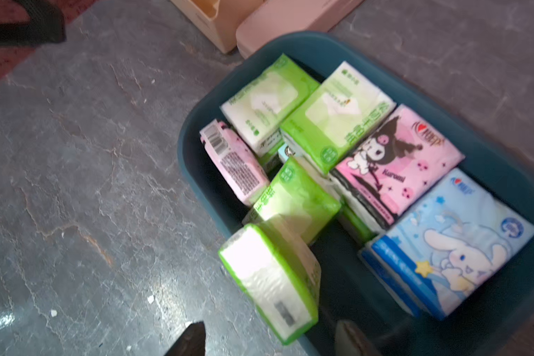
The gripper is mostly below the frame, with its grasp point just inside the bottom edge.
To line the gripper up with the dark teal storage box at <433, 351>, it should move 98 millimeters to the right and 48 millimeters down.
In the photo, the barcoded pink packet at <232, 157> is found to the left of the gripper.
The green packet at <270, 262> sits 29 millimeters from the gripper's fingertips.
